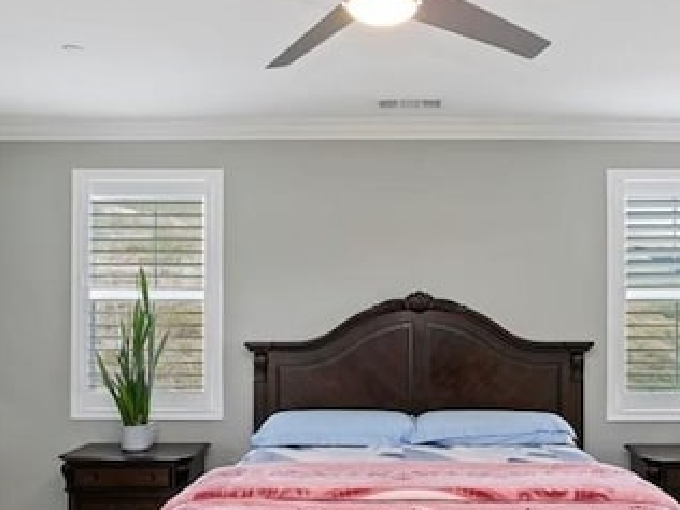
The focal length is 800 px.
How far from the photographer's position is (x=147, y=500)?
4.37 m

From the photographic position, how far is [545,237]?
15.8 ft

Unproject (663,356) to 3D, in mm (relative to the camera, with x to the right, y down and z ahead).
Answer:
(1961, 612, 4726)

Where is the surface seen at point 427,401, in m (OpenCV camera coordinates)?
(0.52, 0.86, 4.67)

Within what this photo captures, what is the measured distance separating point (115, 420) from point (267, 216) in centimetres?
155

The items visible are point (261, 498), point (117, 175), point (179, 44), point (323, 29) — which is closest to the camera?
point (323, 29)

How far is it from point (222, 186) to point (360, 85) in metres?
1.25

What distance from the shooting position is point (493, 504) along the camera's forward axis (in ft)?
9.54

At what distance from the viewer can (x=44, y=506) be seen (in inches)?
194

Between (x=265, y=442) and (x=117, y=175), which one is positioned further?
(x=117, y=175)

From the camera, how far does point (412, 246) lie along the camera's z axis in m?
4.88

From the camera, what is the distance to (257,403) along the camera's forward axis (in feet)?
15.7

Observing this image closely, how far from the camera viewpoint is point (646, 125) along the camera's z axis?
4.78 meters

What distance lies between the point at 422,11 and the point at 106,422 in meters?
3.53

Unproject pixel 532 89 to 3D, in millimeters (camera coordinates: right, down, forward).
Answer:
(1002, -856, 4153)

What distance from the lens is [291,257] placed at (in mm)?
4926

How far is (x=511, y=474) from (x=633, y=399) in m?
1.74

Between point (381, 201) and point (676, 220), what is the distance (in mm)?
1803

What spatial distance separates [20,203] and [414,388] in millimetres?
2658

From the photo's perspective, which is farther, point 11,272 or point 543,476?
point 11,272

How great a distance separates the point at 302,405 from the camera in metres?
4.77

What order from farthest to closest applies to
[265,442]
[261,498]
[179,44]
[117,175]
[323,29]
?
1. [117,175]
2. [265,442]
3. [179,44]
4. [261,498]
5. [323,29]

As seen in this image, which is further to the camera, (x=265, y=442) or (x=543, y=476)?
(x=265, y=442)
